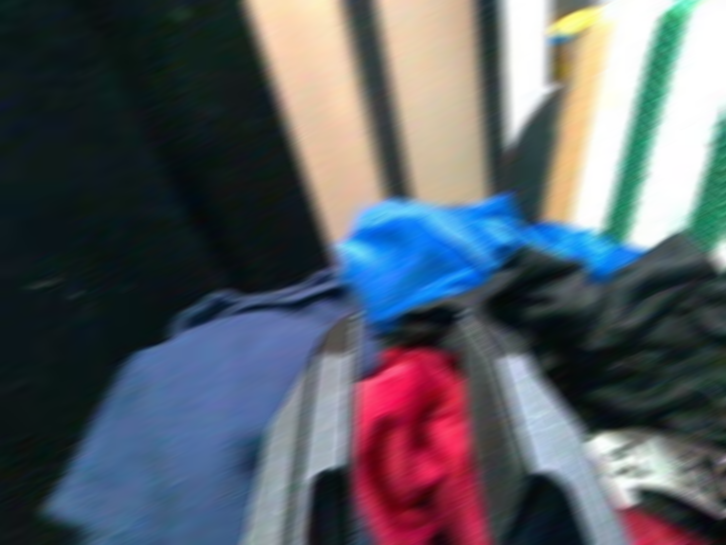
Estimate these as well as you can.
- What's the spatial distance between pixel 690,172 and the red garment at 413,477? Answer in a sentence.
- A string stretched from pixel 690,172 to the red garment at 413,477 would measure 0.214 meters.
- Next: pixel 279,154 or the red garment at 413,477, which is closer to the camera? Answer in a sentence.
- Out of pixel 279,154 and the red garment at 413,477, closest to the camera is the red garment at 413,477.
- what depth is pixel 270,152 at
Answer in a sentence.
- Seen from the camera, pixel 270,152 lies at a depth of 0.424 meters.
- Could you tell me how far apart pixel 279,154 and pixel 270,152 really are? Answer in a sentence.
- The vector from pixel 279,154 to pixel 270,152 has a length of 0.010 meters.
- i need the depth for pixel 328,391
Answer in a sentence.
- In camera coordinates, pixel 328,391 has a depth of 0.078 meters.
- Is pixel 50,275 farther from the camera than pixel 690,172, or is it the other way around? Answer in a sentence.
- Of the pair pixel 50,275 and pixel 690,172, the one farther out is pixel 50,275.
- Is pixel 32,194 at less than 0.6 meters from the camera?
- Yes
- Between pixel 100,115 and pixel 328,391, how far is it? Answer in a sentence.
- The 3D distance between pixel 328,391 and pixel 100,115 comes to 0.319 meters.
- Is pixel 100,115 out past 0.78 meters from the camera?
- No
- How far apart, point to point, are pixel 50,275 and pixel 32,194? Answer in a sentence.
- The 3D distance between pixel 50,275 and pixel 32,194 comes to 0.055 meters.
